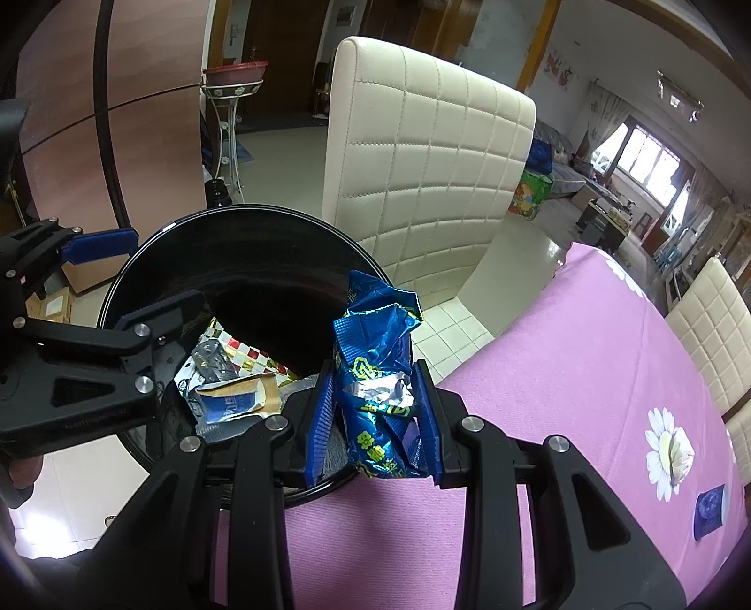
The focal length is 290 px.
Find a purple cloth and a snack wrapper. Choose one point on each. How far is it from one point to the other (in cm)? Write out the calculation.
Purple cloth: at (585, 367), depth ≈ 23.2 cm
Snack wrapper: at (374, 363), depth ≈ 10.1 cm
Difference across the image ≈ 21.9 cm
Depth difference = 23.2 − 10.1 = 13.1 cm
Total distance = √(difference across the image² + depth difference²) = √(21.9² + 13.1²) = 25.5 cm
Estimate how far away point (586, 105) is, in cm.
332.0
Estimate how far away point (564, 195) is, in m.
3.14
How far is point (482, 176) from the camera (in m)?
0.42
